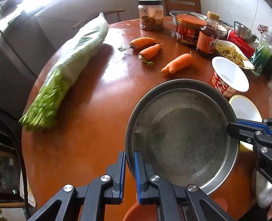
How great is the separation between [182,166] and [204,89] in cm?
9.8

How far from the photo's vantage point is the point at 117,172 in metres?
0.082

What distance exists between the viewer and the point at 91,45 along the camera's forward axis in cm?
28.3

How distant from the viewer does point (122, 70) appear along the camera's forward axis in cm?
29.8

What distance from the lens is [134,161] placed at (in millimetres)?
110

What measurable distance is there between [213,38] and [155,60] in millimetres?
190

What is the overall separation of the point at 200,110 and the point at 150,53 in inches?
8.47

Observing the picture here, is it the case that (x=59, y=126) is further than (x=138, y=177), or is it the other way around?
(x=59, y=126)

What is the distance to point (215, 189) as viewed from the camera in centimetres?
9.3

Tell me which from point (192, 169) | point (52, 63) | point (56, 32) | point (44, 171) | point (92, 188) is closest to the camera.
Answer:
point (92, 188)

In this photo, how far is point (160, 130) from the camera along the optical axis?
140 mm

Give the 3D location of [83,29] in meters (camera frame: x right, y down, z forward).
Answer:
(-0.175, -0.285, 0.320)

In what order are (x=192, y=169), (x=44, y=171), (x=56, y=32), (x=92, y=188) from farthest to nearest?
(x=56, y=32), (x=44, y=171), (x=192, y=169), (x=92, y=188)

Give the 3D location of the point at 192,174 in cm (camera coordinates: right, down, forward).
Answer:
(7.0, 7.6, 12.1)

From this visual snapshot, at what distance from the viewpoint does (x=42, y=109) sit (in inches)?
7.68

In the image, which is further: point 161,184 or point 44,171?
point 44,171

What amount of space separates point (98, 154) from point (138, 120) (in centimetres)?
11.5

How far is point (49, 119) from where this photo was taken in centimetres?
20.3

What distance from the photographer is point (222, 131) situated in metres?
0.127

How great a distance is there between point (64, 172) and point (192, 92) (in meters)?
0.258

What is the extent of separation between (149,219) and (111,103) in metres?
0.229

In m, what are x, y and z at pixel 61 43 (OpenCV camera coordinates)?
(-0.750, -0.721, 0.930)

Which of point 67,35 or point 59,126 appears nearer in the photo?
point 59,126
